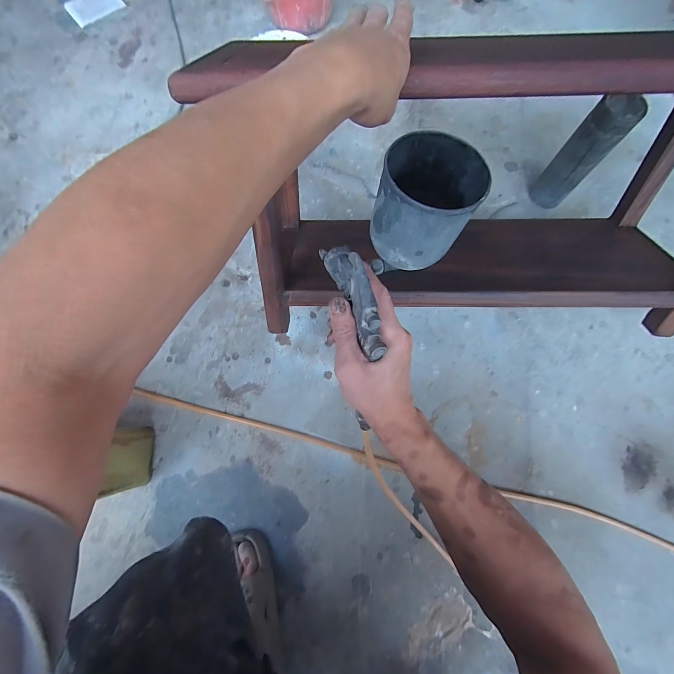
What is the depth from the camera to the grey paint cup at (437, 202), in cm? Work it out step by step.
Opposite edges: (420, 131), (420, 270)
Real size across the line of sight ≈ 11.4 cm
Size in pixels = 270 - 131 = 139 px
Focal length ≈ 320 px
Depth = focal length · real size / size in pixels = 320 · 11.4 / 139 = 26.2 cm
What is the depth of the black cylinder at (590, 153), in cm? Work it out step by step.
Opposite edges: (640, 94), (535, 204)
Real size across the line of sight ≈ 28.5 cm
Size in pixels = √((640 - 535)² + (204 - 94)²) = 152 px
Depth = focal length · real size / size in pixels = 320 · 28.5 / 152 = 60.0 cm
